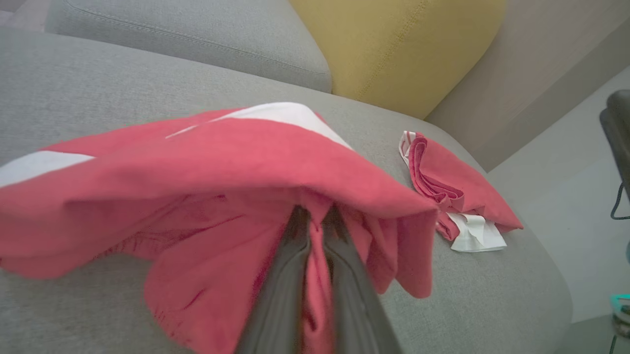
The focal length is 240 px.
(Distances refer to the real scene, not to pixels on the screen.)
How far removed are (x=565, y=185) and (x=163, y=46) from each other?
1070mm

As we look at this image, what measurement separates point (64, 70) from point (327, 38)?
2.075 feet

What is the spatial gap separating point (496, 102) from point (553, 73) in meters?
0.123

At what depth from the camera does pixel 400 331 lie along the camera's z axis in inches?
7.78

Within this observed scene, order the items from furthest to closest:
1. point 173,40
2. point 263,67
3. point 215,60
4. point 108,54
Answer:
1. point 263,67
2. point 215,60
3. point 173,40
4. point 108,54

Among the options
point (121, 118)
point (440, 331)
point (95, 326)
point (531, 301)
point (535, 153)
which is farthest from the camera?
point (535, 153)

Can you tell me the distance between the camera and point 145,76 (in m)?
0.253

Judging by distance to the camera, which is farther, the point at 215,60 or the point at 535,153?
the point at 535,153

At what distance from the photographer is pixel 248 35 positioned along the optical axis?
48.4 centimetres

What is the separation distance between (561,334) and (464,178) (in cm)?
26.4

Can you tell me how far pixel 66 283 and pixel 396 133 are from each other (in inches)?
17.27

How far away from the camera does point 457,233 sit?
28.6cm

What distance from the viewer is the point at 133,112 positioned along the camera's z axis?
21.0 centimetres

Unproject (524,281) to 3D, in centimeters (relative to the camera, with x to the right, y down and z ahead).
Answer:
(30.7, 13.8, 33.9)

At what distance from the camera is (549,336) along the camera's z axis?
0.303 metres

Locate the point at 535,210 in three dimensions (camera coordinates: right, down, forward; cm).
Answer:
(70.2, 7.4, 74.2)

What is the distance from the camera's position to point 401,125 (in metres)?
0.478

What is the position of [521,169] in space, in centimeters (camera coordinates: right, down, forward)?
(67.4, -6.0, 76.5)

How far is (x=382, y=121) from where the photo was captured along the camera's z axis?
0.445m

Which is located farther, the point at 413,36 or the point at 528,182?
the point at 528,182

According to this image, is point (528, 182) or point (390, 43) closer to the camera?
point (390, 43)

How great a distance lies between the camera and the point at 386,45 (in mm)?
534

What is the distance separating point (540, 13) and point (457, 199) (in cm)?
59.2
